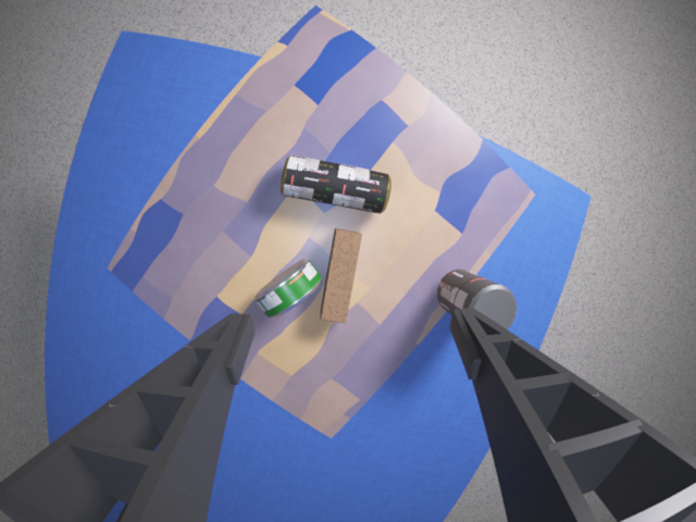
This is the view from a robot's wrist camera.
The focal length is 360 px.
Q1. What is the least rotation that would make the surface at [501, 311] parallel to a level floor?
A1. 0°

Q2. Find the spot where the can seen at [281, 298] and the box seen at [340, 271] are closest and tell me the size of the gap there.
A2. 8 millimetres

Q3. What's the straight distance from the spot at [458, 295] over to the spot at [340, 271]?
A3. 149 millimetres

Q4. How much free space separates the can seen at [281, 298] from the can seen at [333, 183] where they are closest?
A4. 73 millimetres

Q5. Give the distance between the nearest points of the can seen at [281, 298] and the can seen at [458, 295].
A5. 166 millimetres

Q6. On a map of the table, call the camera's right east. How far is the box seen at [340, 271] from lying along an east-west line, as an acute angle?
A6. 80°

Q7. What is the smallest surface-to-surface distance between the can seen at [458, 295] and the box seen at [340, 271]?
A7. 125 millimetres

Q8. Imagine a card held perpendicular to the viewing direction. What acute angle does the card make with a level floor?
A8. 9°

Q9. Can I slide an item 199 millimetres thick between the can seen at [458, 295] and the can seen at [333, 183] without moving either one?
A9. No

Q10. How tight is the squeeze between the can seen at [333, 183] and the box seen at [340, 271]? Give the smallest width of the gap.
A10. 29 millimetres

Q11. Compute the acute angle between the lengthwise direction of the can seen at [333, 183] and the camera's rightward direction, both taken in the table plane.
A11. 11°

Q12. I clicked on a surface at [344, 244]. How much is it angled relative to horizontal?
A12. 0°

